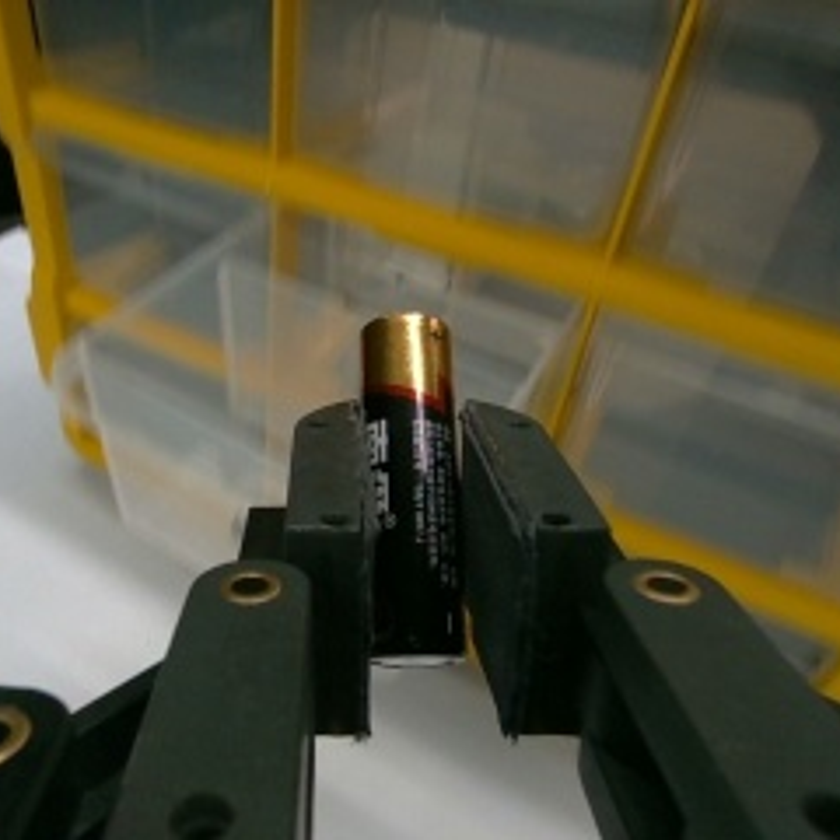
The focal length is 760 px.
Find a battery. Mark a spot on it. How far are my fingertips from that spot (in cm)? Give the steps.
Where the fingertips would meet: at (405, 463), depth ~ 11.2 cm
Battery: at (407, 474), depth ~ 8.9 cm
Ahead = object depth - fingertip depth = 8.9 - 11.2 = -2.3 cm
Right of the fingertips ~ -0.2 cm
Down from the fingertips ~ 0.0 cm
Straight-line distance = sqrt(ahead**2 + right**2 + down**2) = sqrt((-2.3)**2 + (-0.2)**2 + 0.0**2) = 2.3 cm
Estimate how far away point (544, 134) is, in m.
0.226
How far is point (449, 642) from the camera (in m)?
0.087
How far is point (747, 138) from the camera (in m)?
0.200
